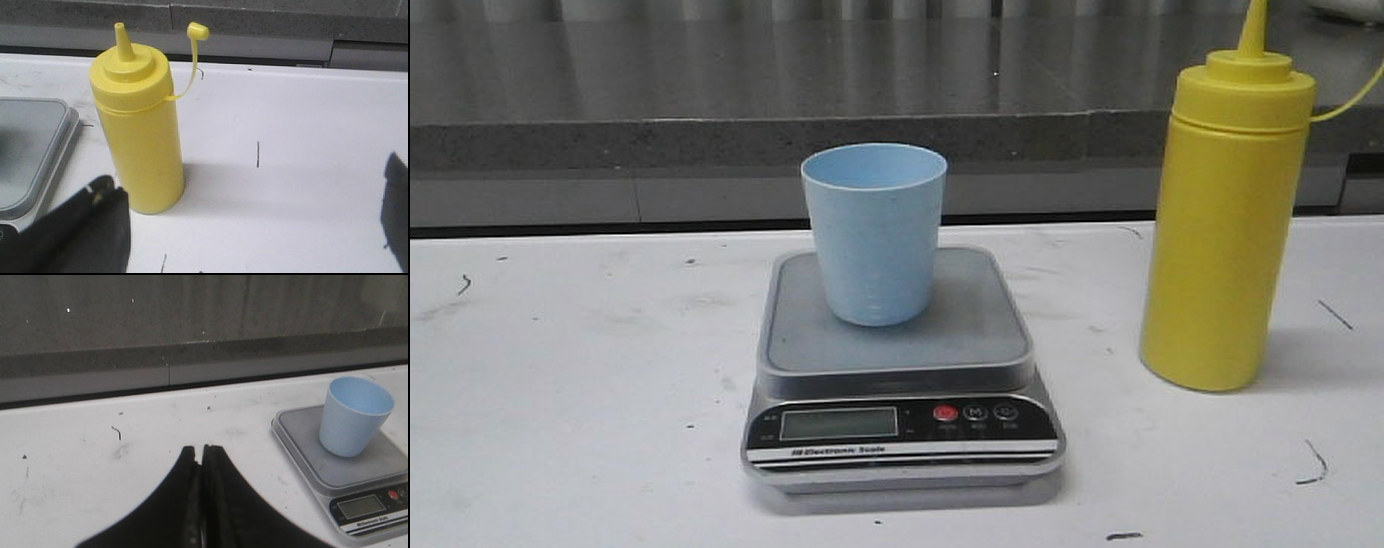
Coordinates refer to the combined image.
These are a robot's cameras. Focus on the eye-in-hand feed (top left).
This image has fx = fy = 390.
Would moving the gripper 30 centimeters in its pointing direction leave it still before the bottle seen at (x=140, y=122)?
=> no
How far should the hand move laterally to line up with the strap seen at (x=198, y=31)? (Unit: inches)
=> That's 1.3 inches to the left.
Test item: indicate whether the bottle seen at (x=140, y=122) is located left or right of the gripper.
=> Easy: left.
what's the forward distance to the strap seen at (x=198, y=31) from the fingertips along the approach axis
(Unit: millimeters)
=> Around 148 millimeters to go.
